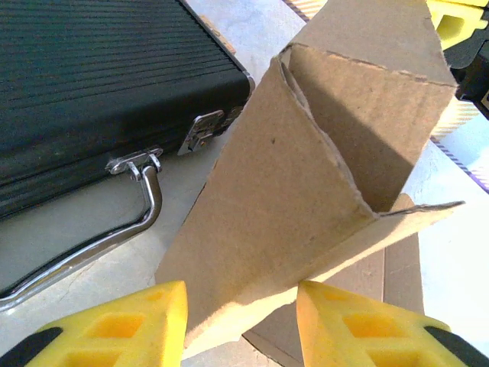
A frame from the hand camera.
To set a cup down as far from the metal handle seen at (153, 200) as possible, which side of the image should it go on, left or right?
Right
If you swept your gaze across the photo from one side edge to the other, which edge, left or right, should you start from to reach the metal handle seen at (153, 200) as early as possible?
Left
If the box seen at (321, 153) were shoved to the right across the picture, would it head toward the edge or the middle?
The edge
